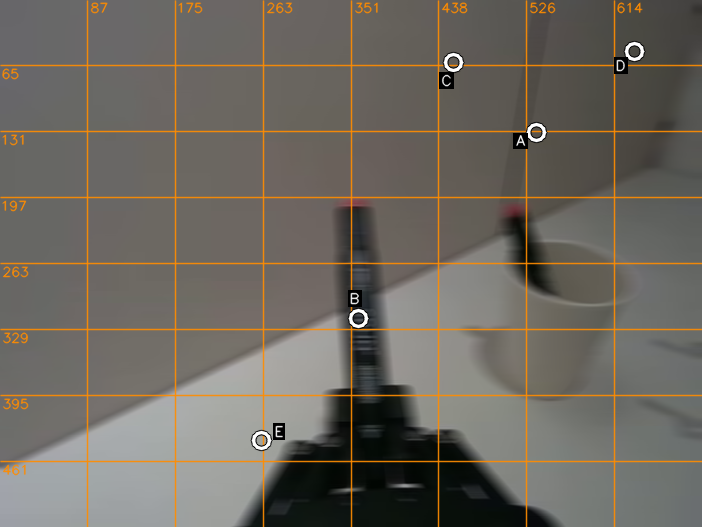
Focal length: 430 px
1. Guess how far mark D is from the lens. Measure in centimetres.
approximately 58.1 centimetres
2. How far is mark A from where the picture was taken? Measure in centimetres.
approximately 53.0 centimetres
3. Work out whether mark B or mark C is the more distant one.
mark C
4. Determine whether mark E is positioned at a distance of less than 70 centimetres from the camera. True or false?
true
